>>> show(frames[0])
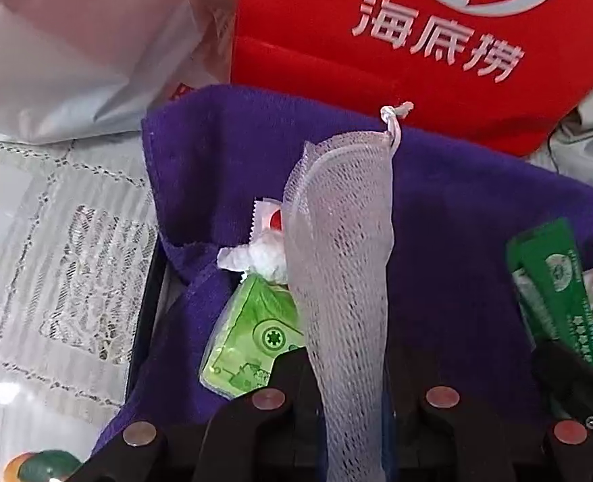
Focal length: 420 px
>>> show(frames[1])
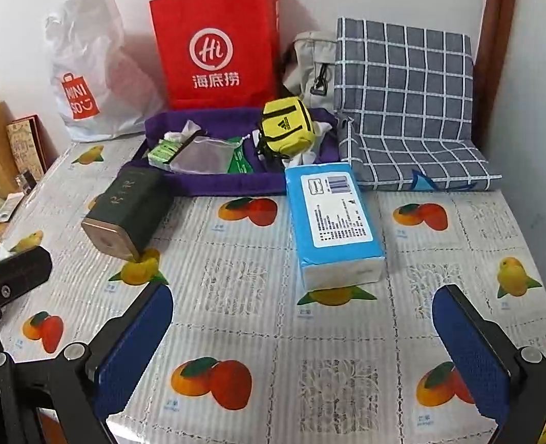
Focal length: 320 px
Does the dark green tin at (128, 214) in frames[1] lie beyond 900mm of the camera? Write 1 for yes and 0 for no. 0
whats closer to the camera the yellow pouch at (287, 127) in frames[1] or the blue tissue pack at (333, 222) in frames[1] The blue tissue pack
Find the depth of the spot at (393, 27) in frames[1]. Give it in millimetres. 450mm
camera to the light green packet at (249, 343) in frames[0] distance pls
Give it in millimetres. 166mm
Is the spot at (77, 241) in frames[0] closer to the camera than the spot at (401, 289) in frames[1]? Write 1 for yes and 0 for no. 1
